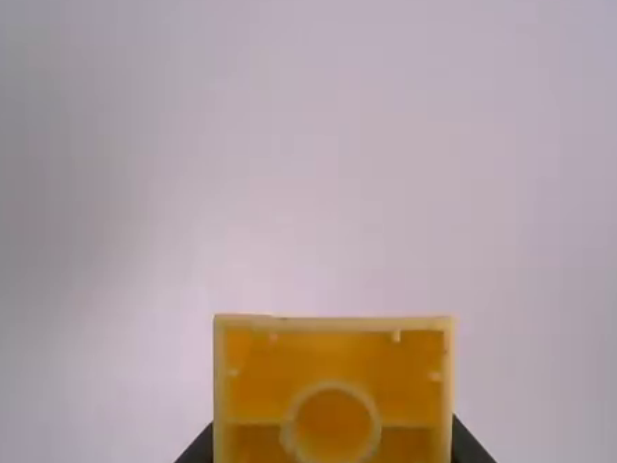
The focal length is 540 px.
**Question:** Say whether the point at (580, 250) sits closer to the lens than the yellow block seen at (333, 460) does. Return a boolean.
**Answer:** false

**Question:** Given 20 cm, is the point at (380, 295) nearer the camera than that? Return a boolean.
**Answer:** false

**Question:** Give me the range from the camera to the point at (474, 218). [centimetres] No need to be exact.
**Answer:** 29 cm

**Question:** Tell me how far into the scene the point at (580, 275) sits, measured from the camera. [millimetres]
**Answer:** 330 mm

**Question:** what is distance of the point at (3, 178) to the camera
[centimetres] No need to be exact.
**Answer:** 19 cm

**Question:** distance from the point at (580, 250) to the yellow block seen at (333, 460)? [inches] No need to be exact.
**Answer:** 12 in

